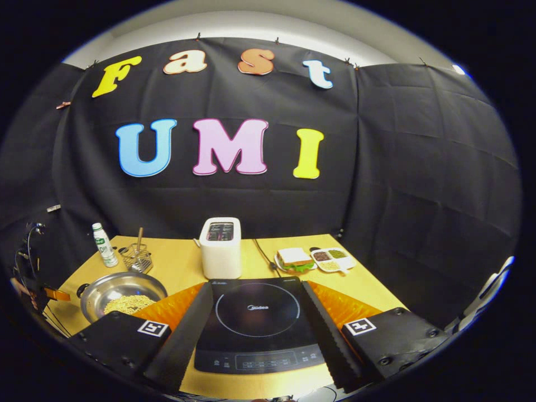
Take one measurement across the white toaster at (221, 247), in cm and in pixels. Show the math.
Physical size: about 11.7 cm
Endpoints: (200, 248), (240, 247)
Apparent size = sqrt((240 - 200)^2 + (248 - 247)^2) = 40 px
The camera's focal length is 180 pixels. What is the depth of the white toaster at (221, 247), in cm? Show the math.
Depth = focal length * physical size / apparent size = 180 * 11.7 / 40 = 52.6 cm
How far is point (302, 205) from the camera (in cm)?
100.1
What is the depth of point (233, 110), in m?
0.75
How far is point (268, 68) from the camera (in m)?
0.68
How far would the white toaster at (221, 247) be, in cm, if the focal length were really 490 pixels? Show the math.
Depth = focal length * physical size / apparent size = 490 * 11.7 / 40 = 143.3 cm
